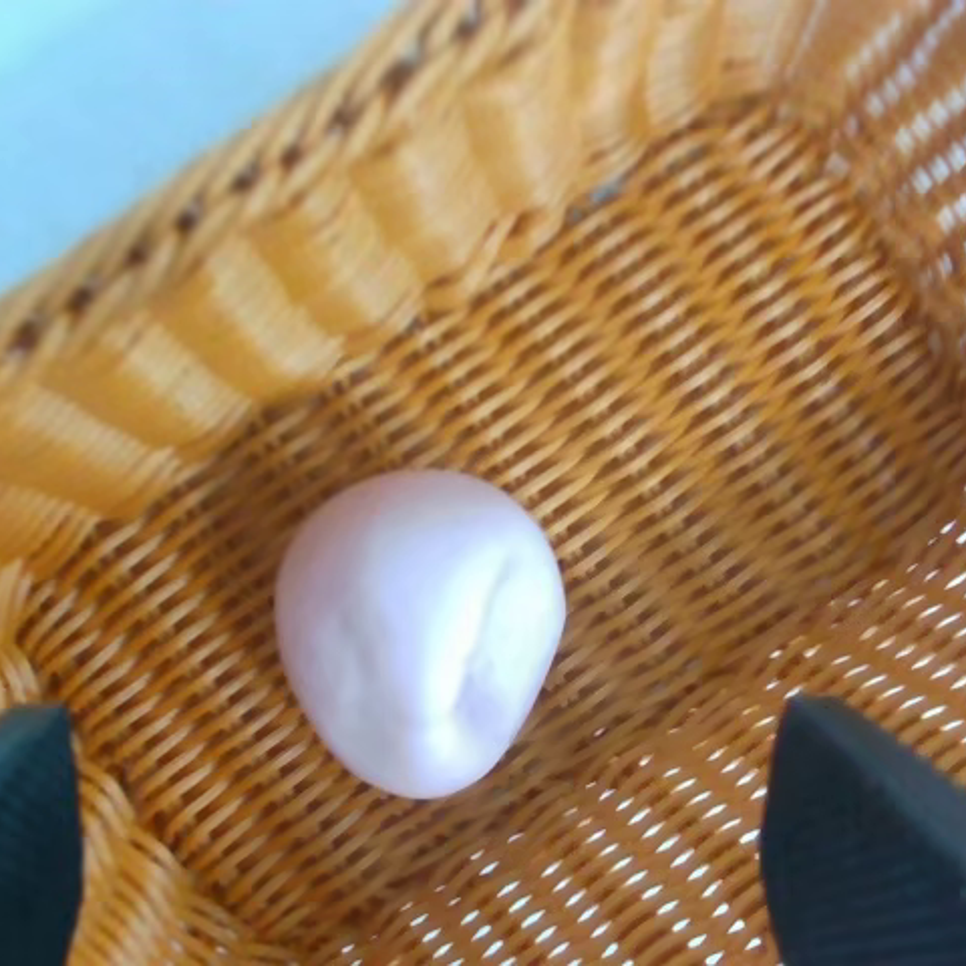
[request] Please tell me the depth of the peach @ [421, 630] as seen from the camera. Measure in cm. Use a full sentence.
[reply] As far as I can tell, the peach @ [421, 630] is 23.8 centimetres from the camera.
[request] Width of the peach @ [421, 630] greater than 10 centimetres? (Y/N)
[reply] N
